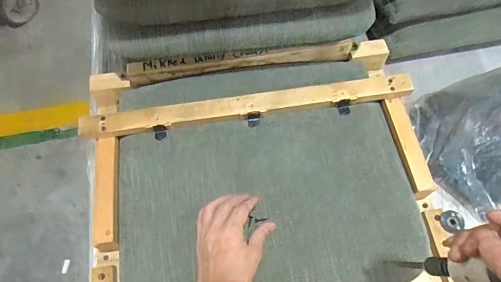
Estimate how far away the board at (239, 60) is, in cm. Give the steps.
Opposite edges: (124, 75), (351, 52)
Real size ≈ 40.3 cm
Apparent size = √((351 − 124)² + (75 − 52)²) = 228 px
Focal length ≈ 380 px
Distance = focal length × real size ÷ apparent size = 380 × 40.3 ÷ 228 = 67.2 cm
